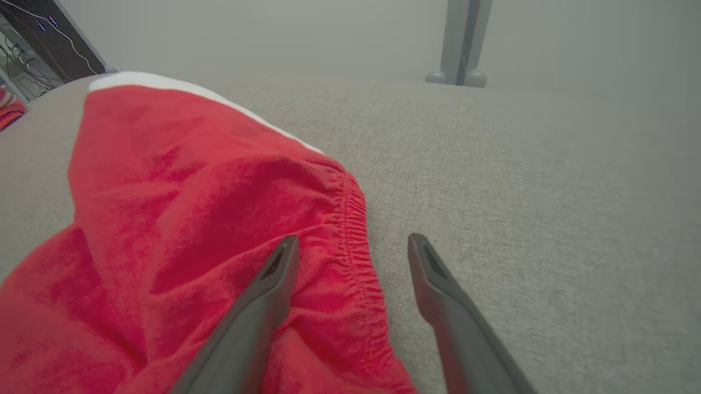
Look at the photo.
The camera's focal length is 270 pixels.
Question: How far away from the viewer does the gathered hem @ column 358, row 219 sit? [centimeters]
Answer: Approx. 12.8 cm.

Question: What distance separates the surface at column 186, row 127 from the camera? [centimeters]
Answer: Approx. 10.3 cm.

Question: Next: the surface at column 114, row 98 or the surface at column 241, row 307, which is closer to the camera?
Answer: The surface at column 241, row 307.

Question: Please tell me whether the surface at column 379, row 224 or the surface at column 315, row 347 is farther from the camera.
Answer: The surface at column 379, row 224.

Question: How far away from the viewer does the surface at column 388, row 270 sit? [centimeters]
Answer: Approx. 13.8 cm.

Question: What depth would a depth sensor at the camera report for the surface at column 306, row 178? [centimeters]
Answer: Approx. 11.6 cm.

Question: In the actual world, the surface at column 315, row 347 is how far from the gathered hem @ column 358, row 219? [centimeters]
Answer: Approx. 5.9 cm.

